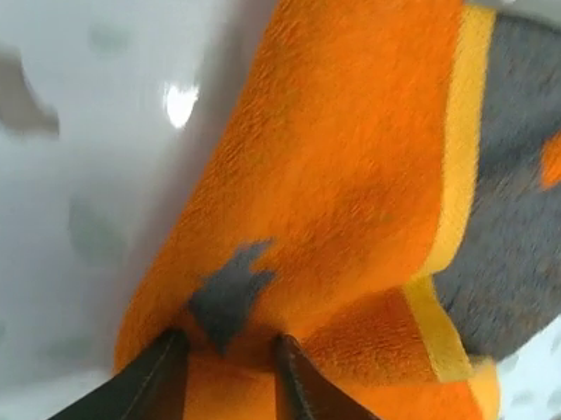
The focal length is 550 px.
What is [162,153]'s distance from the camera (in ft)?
0.41

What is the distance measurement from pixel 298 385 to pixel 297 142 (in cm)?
5.7

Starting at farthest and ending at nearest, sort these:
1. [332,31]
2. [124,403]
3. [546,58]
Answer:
1. [546,58]
2. [332,31]
3. [124,403]

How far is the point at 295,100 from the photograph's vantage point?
4.96 inches

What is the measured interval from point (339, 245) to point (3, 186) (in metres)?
0.08

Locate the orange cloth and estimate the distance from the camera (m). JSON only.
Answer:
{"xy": [362, 163], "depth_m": 0.137}

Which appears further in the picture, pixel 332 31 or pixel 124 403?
pixel 332 31

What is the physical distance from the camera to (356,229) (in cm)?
14.2

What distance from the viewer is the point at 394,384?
16.3cm

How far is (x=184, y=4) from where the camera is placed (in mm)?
113

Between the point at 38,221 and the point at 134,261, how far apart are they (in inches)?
0.98

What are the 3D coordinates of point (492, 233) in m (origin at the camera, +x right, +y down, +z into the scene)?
(0.063, 0.007, 0.165)

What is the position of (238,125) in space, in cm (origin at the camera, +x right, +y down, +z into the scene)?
(-1.0, -1.9, 12.5)

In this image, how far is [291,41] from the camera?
12.0 centimetres

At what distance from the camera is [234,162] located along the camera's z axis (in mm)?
128

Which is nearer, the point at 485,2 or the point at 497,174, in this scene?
the point at 485,2

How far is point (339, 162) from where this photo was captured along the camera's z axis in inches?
5.34
